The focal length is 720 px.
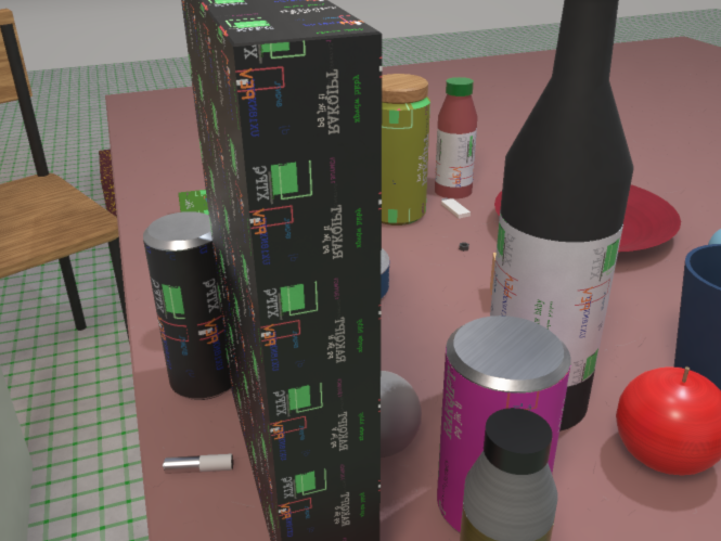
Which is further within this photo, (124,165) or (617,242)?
(124,165)

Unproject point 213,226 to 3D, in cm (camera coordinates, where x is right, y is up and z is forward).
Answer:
(-9.3, 2.8, 44.9)

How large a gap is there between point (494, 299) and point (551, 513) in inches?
7.02

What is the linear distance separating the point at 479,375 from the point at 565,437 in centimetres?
16.7

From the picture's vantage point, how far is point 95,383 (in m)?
1.790

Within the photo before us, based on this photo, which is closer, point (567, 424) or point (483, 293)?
point (567, 424)

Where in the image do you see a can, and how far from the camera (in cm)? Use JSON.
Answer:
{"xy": [188, 304], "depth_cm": 48.8}

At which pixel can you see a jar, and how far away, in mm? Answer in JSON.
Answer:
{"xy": [404, 147], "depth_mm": 733}

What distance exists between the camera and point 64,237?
1475 millimetres

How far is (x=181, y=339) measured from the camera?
503mm

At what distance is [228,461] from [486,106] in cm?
82.8

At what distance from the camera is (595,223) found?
0.422m

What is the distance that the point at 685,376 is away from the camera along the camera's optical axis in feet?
1.464

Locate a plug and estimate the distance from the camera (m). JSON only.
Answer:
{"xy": [455, 208], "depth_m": 0.807}

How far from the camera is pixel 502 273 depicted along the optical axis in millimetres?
467

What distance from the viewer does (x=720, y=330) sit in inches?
19.13

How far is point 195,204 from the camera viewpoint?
0.771 meters

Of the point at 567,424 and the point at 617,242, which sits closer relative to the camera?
the point at 617,242

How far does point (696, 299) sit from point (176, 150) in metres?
0.721

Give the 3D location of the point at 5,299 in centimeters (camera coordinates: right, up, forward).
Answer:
(-105.9, -8.7, 213.4)
